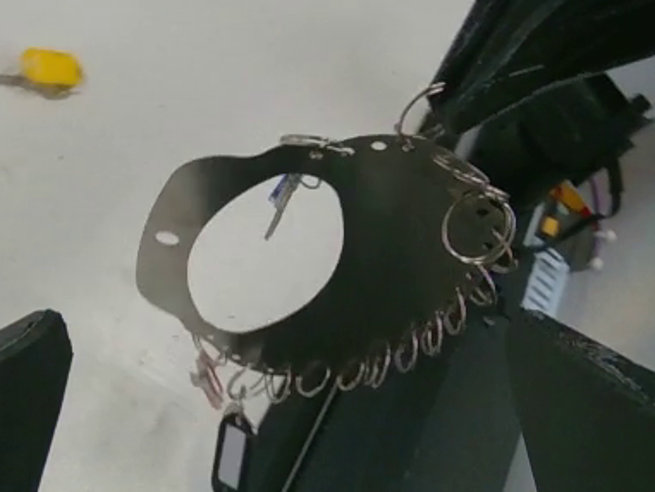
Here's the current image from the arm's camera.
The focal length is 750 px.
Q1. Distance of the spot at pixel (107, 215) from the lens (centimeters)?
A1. 46.5cm

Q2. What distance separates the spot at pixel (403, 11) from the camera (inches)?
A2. 26.3in

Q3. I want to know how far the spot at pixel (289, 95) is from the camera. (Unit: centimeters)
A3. 57.1cm

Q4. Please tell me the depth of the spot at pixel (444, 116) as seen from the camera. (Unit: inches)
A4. 8.1in

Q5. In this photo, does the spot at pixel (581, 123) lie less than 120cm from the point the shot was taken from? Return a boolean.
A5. true

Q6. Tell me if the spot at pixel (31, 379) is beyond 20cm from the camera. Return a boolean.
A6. false

